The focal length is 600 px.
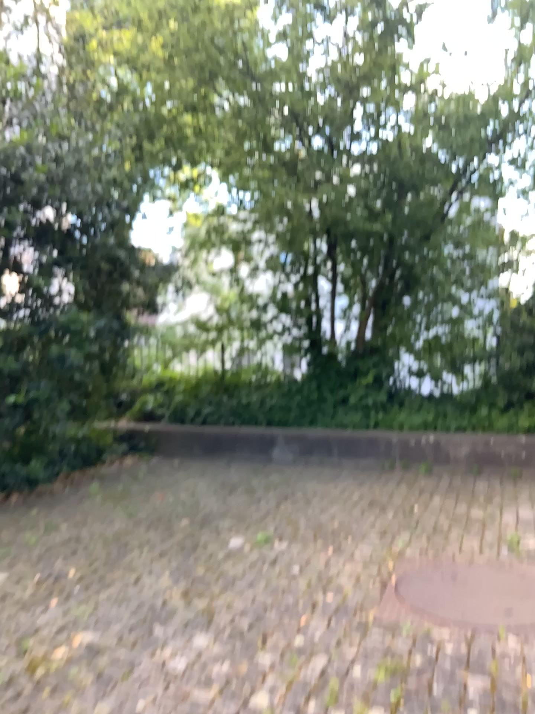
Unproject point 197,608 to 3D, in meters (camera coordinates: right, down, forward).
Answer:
(-0.32, 1.22, 2.83)

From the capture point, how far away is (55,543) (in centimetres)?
366

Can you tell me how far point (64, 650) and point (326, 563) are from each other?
1.50 metres

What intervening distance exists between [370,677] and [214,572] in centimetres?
123

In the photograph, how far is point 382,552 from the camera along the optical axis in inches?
140

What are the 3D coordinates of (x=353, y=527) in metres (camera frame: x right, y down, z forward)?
(0.58, 1.19, 3.99)

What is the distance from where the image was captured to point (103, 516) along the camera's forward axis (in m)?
4.19

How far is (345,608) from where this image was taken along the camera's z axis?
283 cm

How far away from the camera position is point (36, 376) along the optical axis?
179 inches

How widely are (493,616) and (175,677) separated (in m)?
1.45

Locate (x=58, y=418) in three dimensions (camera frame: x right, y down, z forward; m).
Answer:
(-1.58, 0.53, 4.55)

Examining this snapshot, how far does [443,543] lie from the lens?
369 centimetres

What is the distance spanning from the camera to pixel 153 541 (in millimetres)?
3717

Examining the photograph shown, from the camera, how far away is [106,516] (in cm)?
419

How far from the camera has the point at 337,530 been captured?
3.94 meters
